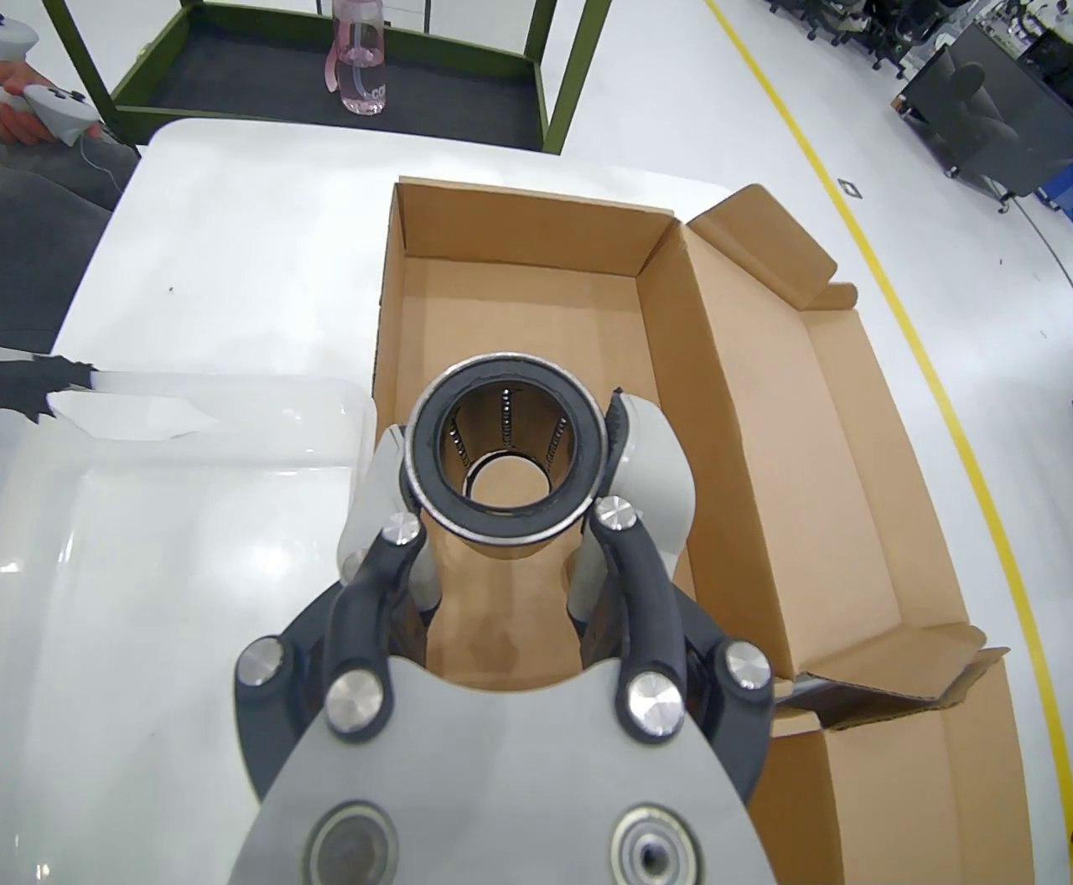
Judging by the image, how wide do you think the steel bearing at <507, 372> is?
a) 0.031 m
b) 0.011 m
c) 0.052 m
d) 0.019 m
c)
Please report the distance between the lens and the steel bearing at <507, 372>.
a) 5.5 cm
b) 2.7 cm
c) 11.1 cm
c)
